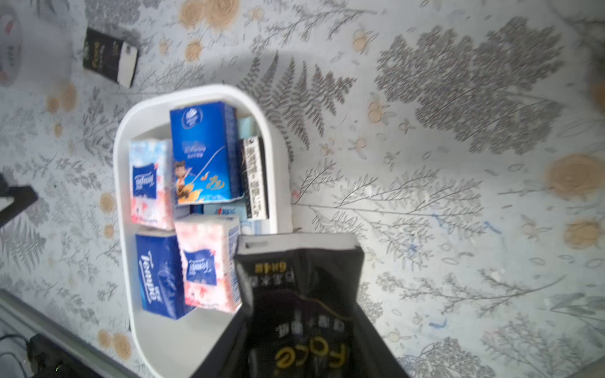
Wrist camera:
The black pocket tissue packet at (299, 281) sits 70 mm from the camera.
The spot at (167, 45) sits 246 mm from the camera.
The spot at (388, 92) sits 179 mm from the camera.
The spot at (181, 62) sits 243 mm from the camera.
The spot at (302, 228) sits 213 mm from the camera.
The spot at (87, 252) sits 326 mm from the camera.
